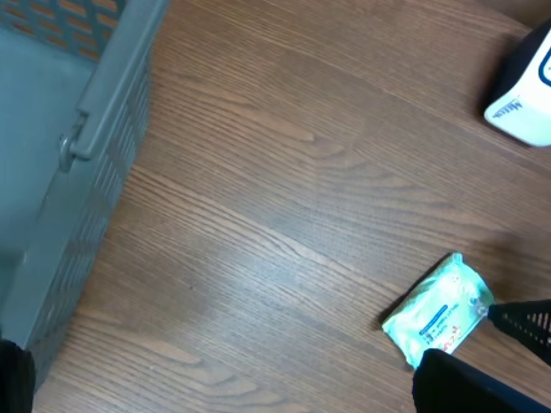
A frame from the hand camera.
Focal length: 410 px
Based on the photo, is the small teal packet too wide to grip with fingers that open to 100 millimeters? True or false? false
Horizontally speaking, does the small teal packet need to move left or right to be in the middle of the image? left
